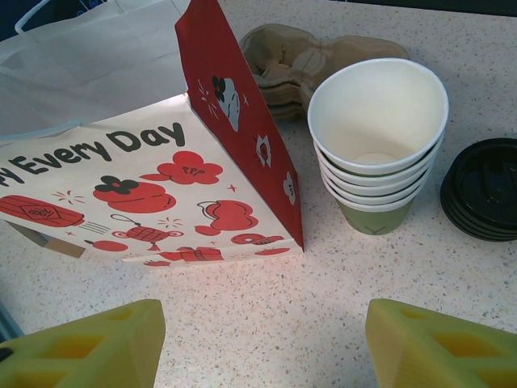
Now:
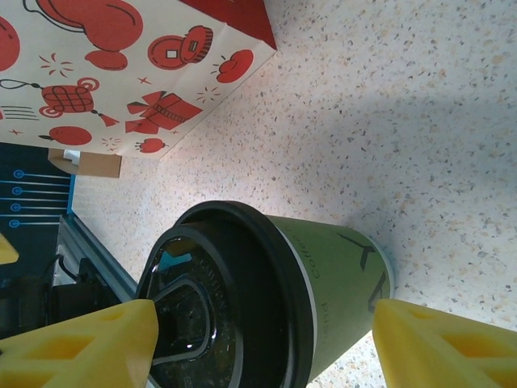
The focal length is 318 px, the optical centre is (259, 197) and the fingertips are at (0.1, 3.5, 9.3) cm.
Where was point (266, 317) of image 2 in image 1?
out of view
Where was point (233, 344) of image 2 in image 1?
out of view
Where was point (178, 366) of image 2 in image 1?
out of view
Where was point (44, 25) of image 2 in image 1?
[196, 211]
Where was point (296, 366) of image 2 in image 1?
out of view
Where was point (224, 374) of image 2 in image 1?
out of view
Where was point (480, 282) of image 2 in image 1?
out of view
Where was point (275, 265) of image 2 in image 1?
out of view
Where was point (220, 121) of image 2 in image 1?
[235, 275]
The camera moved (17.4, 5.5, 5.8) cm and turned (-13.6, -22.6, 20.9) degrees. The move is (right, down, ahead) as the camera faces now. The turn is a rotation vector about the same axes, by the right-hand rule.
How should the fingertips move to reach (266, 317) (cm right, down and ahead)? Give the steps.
Match in image 1: out of view, so can't triangulate
Estimated depth ≈ 9.6 cm
Right of the camera = (x - centre x) · depth / focal length = (266 - 259) · 9.6 / 318 = 0.2 cm
Down from the camera = (y - centre y) · depth / focal length = (317 - 197) · 9.6 / 318 = 3.6 cm
From the fingertips = (right, down, depth) - fingertips = (0.2, 3.6, 9.6) - (0.1, 3.5, 9.3) = (0.1, 0.1, 0.3) cm
Between the fingers? yes
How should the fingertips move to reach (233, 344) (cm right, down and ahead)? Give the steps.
Match in image 1: out of view, so can't triangulate
Estimated depth ≈ 9.3 cm
Right of the camera = (x - centre x) · depth / focal length = (233 - 259) · 9.3 / 318 = -0.8 cm
Down from the camera = (y - centre y) · depth / focal length = (344 - 197) · 9.3 / 318 = 4.3 cm
From the fingertips = (right, down, depth) - fingertips = (-0.8, 4.3, 9.3) - (0.1, 3.5, 9.3) = (-0.9, 0.8, 0.0) cm
Between the fingers? yes
